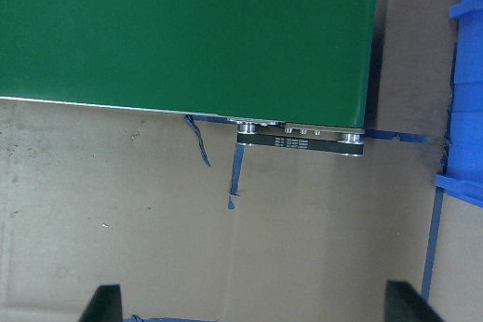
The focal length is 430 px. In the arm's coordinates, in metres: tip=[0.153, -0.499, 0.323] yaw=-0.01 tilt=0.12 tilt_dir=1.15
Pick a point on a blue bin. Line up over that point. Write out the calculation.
Blue bin: at (478, 178)
Spot straight below the gripper: (216, 188)
Gap right in the picture ~ 0.260 m
Gap up in the picture ~ 0.011 m
Picture right, in the arm's axes = (cos(yaw), sin(yaw)) = (cos(-0.01), sin(-0.01)) = (1.000, -0.010)
Picture up, in the arm's axes = (-sin(yaw), cos(yaw)) = (0.010, 1.000)
Move = gap right * picture right + gap up * picture up = 0.260 * (1.000, -0.010) + 0.011 * (0.010, 1.000) = (0.260, 0.008) m
New position = tip + move = (0.153, -0.499) + (0.260, 0.008) = (0.413, -0.491) m
Distance to move = sqrt(0.260**2 + 0.008**2) = 0.260 m
Lined up before the move (within 0.02 m)? 0.260 >= 0.02, so no
